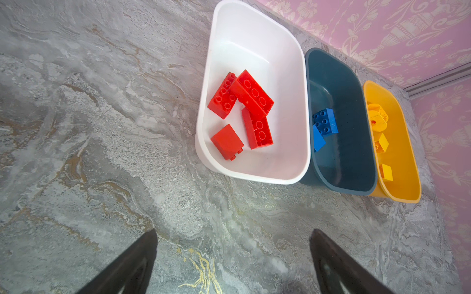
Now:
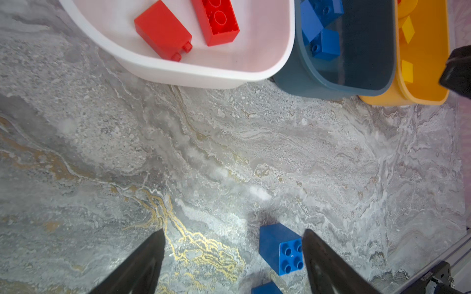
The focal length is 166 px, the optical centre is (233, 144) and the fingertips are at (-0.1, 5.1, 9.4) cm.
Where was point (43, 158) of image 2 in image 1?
[141, 221]
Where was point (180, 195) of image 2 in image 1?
[221, 260]
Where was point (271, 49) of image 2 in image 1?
[293, 161]
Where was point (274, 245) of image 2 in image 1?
out of view
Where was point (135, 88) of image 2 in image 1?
[203, 174]
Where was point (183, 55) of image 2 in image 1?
[236, 155]
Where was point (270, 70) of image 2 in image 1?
[294, 179]
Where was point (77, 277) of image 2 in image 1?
out of view
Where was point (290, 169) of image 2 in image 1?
[303, 245]
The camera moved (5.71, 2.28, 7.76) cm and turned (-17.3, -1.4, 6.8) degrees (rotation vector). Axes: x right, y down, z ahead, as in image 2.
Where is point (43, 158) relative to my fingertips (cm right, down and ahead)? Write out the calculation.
In image 1: (141, 221)
Lens distortion: small
With the camera's turn undone = (141, 221) rotated by (17.3, 1.4, -6.8) degrees = (160, 174)
Shift in x = 160 − 43 = 117 px
Pixels from centre = 160 − 233 = -73 px
Depth = (focal length × move right − pixels from centre × move ahead) / shift = (166 × 5.71 − (-73) × 7.76) / 117 = (947.86 − (-566.48)) / 117 = 1514.34 / 117 = 12.9 cm
Right of the camera ≈ -14.9 cm
Down from the camera ≈ 1.0 cm
From the fingertips = (right, down, depth) − fingertips = (-14.9, 1.0, 12.9) − (-0.1, 5.1, 9.4) = (-14.8, -4.1, 3.5) cm
Between the fingers? no
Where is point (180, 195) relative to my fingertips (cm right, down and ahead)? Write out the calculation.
In image 1: (221, 260)
Lens distortion: small
With the camera's turn undone = (221, 260) rotated by (17.3, 1.4, -6.8) degrees = (236, 197)
Shift in x = 236 − 180 = 56 px
Pixels from centre = 236 − 233 = 3 px
Depth = (focal length × move right − pixels from centre × move ahead) / shift = (166 × 5.71 − 3 × 7.76) / 56 = (947.86 − 23.28) / 56 = 924.58 / 56 = 16.5 cm
Right of the camera ≈ -5.2 cm
Down from the camera ≈ 4.8 cm
From the fingertips = (right, down, depth) − fingertips = (-5.2, 4.8, 16.5) − (-0.1, 5.1, 9.4) = (-5.1, -0.3, 7.1) cm
Between the fingers? no
